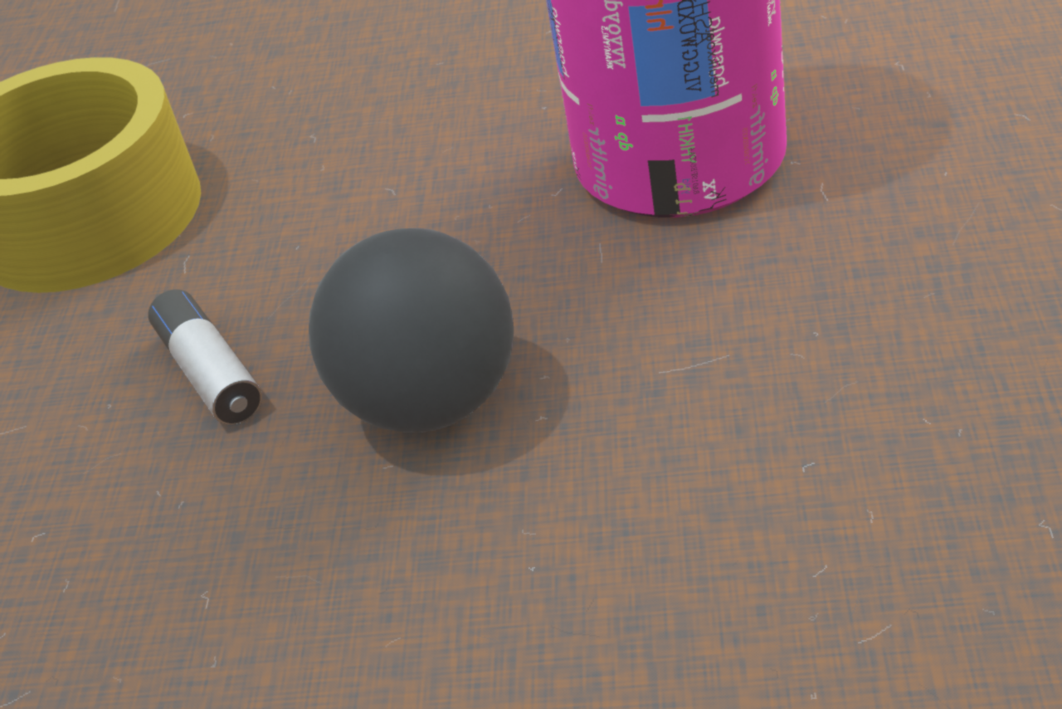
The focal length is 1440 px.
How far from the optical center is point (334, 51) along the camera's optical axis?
2.241ft

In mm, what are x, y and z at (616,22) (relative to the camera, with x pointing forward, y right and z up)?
(489, 29, 113)

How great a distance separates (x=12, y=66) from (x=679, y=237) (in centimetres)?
37.9

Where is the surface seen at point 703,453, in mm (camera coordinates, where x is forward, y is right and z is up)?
(456, 54, -31)

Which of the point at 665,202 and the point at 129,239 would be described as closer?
the point at 665,202

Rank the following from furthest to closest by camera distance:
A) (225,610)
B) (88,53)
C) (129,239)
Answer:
(88,53)
(129,239)
(225,610)

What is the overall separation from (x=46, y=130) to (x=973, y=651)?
43.9 centimetres

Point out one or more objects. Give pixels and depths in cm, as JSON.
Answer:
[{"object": "battery", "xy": [205, 357], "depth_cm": 50.2}]

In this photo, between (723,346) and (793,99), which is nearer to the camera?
(723,346)

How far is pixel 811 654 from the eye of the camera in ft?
1.296

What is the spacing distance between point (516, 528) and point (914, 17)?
318 millimetres

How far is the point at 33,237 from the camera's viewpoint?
0.557 metres

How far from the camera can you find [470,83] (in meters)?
0.642

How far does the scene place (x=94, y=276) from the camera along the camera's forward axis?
57.3cm

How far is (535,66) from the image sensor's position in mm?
645

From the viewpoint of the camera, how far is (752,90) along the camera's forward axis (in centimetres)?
51.5

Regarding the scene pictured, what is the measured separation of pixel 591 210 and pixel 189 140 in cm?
19.9

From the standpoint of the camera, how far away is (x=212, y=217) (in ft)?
1.958
